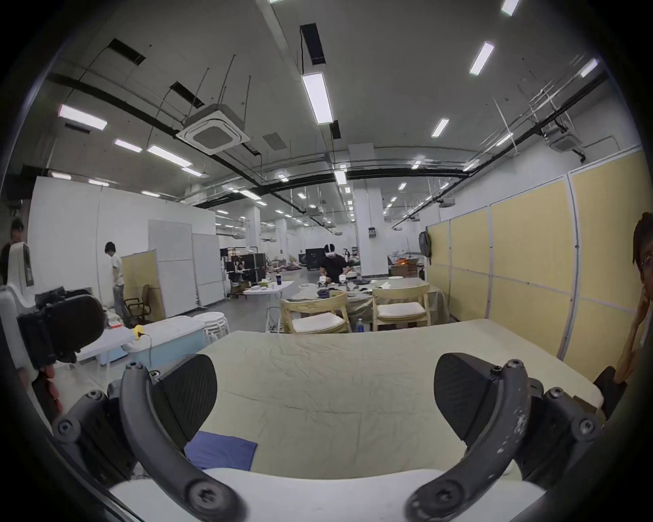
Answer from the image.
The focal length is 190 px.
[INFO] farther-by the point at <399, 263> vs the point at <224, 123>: 4.6 m
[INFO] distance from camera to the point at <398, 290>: 1.5 m
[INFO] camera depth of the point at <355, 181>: 7.0 m
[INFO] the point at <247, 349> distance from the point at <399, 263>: 6.7 m
